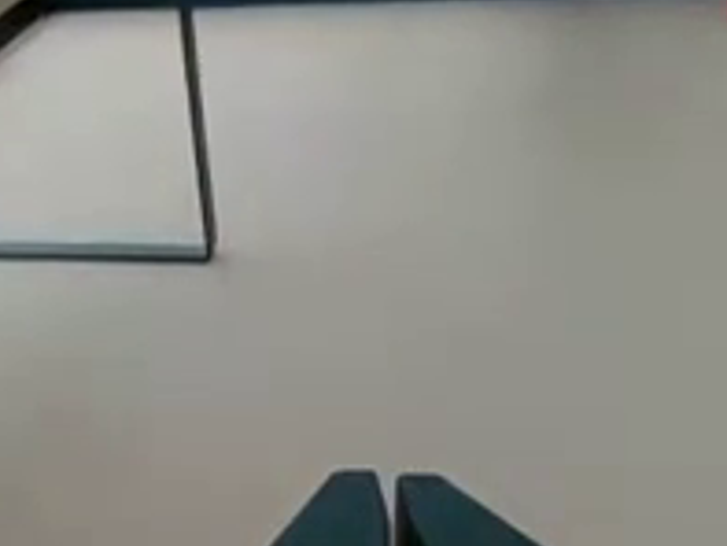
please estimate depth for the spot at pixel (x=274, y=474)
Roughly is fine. around 0.28m
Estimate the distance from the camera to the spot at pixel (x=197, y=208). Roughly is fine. around 0.38m
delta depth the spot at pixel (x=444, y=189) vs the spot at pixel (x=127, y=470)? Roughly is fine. around 0.09m
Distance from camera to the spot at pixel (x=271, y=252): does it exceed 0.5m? no
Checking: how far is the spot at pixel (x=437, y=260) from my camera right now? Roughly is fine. around 0.34m
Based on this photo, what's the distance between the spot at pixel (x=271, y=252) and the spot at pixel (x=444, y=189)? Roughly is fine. around 0.06m
